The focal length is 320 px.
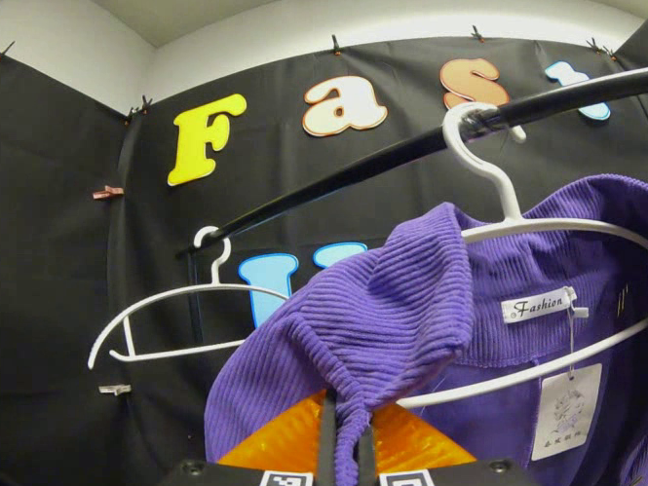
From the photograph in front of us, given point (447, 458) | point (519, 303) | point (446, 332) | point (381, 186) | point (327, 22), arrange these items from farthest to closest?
1. point (327, 22)
2. point (381, 186)
3. point (519, 303)
4. point (446, 332)
5. point (447, 458)

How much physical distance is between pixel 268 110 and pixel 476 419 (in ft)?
3.15

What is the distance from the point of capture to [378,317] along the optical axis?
0.13 meters

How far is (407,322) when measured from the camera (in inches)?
4.86

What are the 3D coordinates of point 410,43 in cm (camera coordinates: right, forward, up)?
(27.4, 81.1, 76.2)

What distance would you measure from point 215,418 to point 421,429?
0.343ft

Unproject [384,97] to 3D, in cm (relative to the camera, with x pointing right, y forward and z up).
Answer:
(16.5, 78.7, 47.0)

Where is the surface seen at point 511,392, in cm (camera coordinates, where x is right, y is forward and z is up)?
(12.2, 15.6, -11.3)

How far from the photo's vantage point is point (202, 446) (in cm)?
74.6

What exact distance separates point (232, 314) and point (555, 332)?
0.74m

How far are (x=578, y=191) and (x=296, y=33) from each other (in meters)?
1.73

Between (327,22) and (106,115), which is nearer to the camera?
(106,115)

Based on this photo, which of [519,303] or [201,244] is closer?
[519,303]

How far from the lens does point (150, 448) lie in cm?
71.0

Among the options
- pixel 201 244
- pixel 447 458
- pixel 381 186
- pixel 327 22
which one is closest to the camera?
pixel 447 458

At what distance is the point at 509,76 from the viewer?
69.8 centimetres

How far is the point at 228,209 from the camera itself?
2.730 ft

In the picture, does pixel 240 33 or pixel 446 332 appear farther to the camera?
pixel 240 33

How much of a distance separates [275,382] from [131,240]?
38.39 inches

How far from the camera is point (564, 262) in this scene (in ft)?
0.52

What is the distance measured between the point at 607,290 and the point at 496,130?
0.486ft

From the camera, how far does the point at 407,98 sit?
0.77 meters

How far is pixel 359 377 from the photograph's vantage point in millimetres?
114
